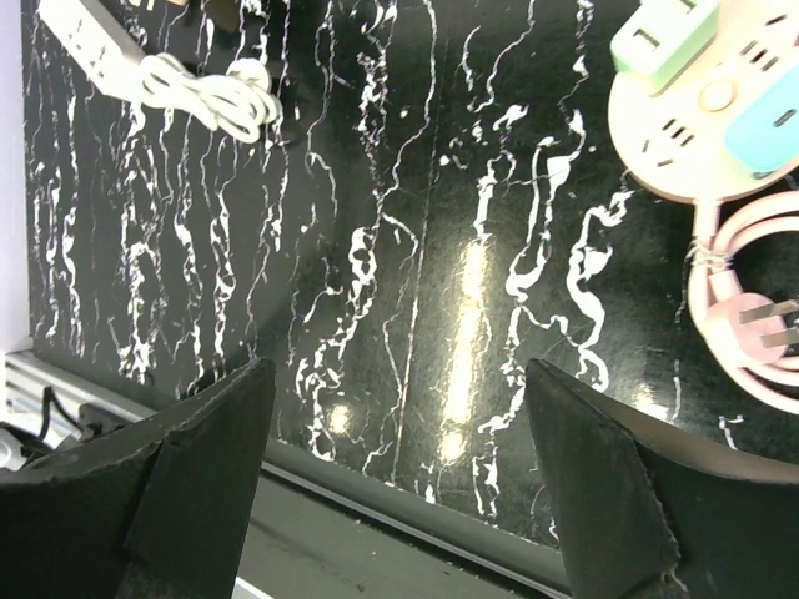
Left or right in the image: which way should the pink plug located at (759, 328) be moved to line up with the gripper?
left

Is the round pink power strip located at (676, 119) placed to the right of the hand?
yes

Is a 10 centimeters forward movement of the gripper going to undershoot the round pink power strip located at (676, 119) with the fingertips?
yes

In terms of horizontal position, is the gripper to the right of the green adapter located at (662, 31)?
no

Does shifting the gripper rightward move it toward the blue adapter located at (769, 119)?
yes

If the gripper moves 7.9 centimeters straight forward, do its fingertips overshoot the position level with the blue adapter located at (769, 119)?
no

The pink plug located at (759, 328) remains still. In the picture, must the blue adapter located at (769, 119) travel down or up to get to it?
down

